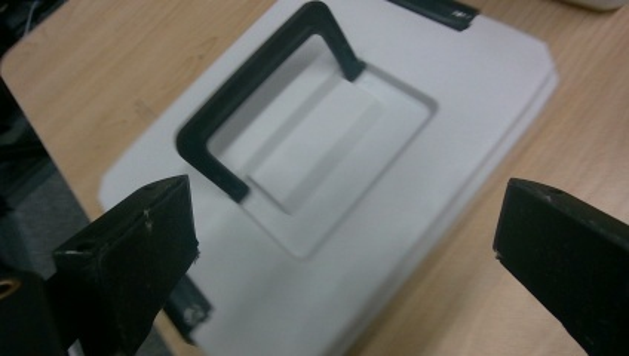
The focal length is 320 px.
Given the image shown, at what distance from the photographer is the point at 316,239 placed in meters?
0.163

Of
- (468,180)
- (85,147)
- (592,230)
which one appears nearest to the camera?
(592,230)

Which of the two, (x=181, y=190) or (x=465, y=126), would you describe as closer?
(x=181, y=190)

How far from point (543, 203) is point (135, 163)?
214mm

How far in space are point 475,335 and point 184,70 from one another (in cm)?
27.4

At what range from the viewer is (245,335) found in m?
0.151

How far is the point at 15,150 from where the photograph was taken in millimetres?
1173

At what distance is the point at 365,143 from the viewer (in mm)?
178

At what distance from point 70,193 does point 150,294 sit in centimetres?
140.7

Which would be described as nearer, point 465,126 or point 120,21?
point 465,126

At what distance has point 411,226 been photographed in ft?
0.497

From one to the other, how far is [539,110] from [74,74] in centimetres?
38.2

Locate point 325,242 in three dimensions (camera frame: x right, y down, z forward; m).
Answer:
(0.005, 0.032, 0.159)

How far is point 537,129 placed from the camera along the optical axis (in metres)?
0.179

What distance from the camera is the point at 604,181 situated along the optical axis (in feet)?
0.532

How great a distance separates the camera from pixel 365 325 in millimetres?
156

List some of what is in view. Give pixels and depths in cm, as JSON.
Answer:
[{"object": "lid", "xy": [327, 171], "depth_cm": 17.6}]

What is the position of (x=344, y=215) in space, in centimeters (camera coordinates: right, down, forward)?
(1.5, 1.9, 16.2)
